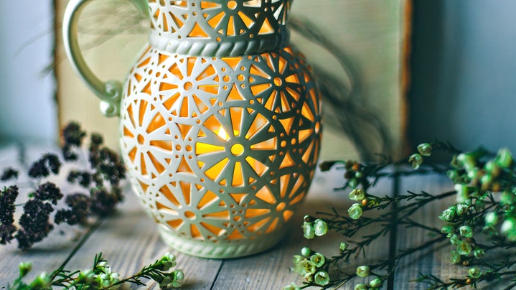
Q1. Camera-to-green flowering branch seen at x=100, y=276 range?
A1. Around 64.2cm.

